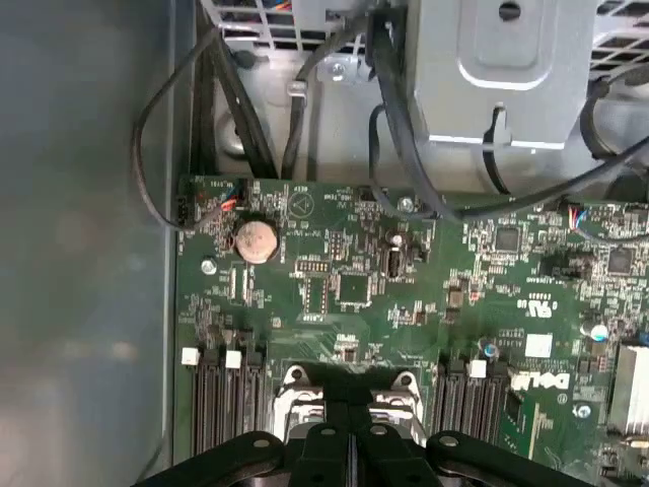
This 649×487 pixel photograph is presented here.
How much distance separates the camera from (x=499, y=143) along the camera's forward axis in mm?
114

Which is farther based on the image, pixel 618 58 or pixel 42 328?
pixel 618 58

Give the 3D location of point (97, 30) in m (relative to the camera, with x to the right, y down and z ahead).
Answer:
(-0.072, -0.069, 0.126)

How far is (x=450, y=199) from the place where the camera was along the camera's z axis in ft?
0.64

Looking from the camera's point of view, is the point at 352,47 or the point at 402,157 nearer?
the point at 402,157

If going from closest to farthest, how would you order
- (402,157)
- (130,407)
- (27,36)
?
(27,36), (402,157), (130,407)

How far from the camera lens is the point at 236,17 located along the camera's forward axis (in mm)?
164

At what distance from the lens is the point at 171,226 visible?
173 millimetres

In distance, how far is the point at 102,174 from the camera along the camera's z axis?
13.4cm

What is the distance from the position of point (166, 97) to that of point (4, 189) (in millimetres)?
102

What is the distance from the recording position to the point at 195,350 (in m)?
0.19

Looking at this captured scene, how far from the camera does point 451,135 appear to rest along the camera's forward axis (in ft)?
0.37

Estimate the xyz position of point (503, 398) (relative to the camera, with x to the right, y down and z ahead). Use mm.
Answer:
(90, 75, 200)

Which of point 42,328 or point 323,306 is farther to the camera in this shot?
point 323,306

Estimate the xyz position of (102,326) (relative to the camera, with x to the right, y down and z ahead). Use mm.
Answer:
(-78, 28, 141)

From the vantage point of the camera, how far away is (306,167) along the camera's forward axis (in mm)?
211

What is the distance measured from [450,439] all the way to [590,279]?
140mm

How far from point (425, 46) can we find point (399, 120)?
0.070ft

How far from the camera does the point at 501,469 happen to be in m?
0.10

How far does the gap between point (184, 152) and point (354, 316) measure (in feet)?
0.39

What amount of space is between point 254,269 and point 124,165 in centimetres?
7.8

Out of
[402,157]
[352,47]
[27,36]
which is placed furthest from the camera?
[352,47]

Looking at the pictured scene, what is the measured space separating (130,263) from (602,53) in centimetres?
22.1
